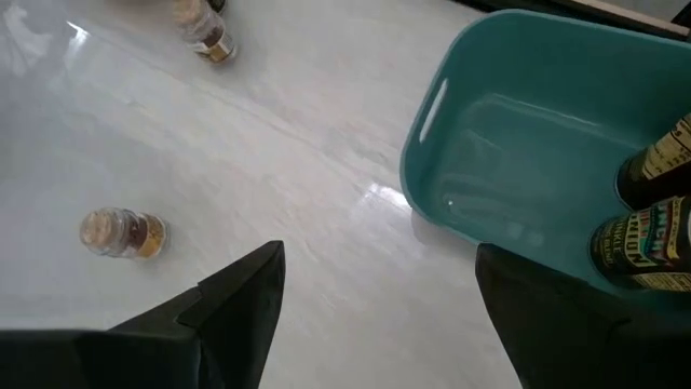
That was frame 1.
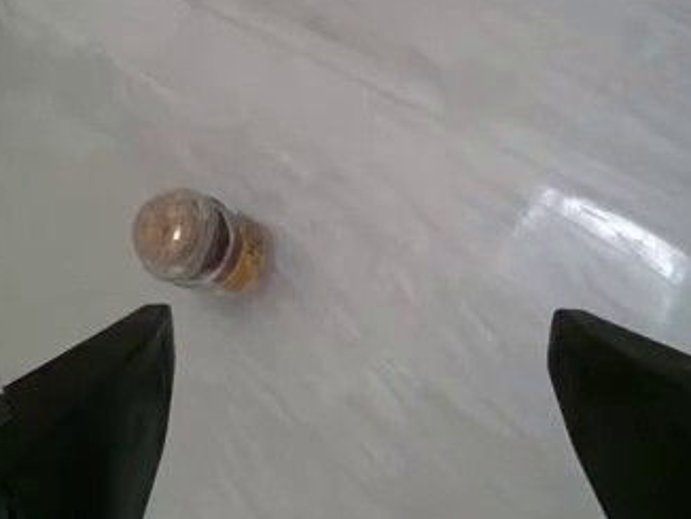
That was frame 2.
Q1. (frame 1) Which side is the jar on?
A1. Left

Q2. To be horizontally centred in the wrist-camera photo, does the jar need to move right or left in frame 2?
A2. Right

